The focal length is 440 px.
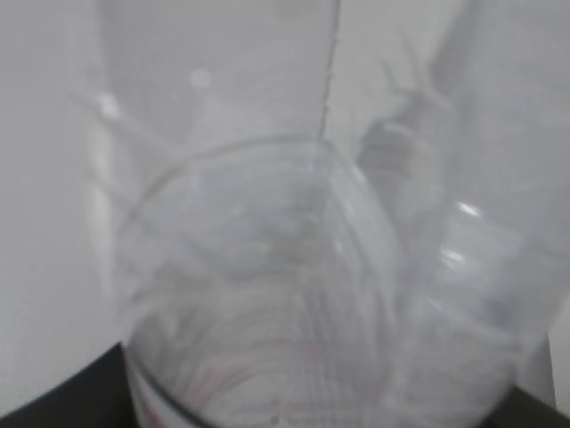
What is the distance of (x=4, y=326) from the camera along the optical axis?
24.4 centimetres

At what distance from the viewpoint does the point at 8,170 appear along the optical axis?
269 mm

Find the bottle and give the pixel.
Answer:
[294,295]

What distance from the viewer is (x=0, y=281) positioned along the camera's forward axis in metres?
0.250

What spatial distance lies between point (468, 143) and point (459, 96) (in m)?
0.033

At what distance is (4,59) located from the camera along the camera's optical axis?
0.287 meters

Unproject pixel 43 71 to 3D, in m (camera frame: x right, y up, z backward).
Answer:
(-0.157, 0.083, -0.288)

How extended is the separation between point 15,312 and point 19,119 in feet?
0.395

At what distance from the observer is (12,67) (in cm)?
28.8

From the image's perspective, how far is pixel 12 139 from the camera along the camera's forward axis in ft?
0.906

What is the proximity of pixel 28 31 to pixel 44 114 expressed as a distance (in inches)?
2.44

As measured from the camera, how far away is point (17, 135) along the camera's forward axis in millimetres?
278

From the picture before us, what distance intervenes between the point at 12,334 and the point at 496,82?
339 mm

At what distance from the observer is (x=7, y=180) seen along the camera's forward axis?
10.51 inches

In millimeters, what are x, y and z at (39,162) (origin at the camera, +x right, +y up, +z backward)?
(-151, 23, -273)
